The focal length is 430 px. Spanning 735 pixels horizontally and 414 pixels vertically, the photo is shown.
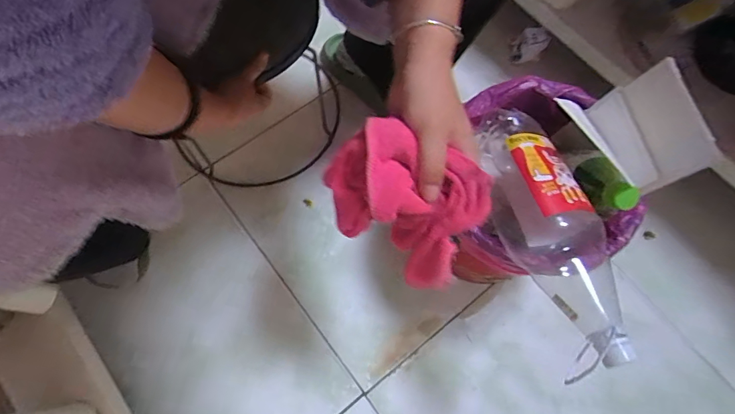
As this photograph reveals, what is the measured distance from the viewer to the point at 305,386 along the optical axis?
71.0cm

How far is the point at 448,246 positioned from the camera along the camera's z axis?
385 mm

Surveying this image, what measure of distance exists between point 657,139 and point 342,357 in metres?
0.544

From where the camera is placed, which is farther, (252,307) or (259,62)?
(252,307)

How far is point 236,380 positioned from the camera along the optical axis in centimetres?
71.2

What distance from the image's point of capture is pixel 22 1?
0.175 m

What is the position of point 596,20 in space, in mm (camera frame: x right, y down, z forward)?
(441, -359, 839)

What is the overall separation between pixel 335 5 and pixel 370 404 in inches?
23.31

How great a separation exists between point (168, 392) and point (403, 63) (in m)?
0.639

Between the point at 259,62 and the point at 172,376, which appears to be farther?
the point at 172,376

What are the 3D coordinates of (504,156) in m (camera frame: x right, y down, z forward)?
(0.188, -0.069, 0.595)

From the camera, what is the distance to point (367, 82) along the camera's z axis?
864 millimetres

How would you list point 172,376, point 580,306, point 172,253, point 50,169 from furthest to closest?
point 172,253
point 172,376
point 580,306
point 50,169

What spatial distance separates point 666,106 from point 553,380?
479mm

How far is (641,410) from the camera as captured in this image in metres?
0.751

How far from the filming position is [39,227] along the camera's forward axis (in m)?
0.356

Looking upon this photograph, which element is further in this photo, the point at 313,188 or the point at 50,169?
the point at 313,188

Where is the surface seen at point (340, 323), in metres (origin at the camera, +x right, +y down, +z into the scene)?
(-0.046, 0.198, 0.734)

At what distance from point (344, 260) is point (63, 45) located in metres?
0.601

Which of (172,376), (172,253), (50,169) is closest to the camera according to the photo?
(50,169)

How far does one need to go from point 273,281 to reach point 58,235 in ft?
1.348

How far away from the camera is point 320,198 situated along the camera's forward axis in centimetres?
82.2

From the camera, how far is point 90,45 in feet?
0.709
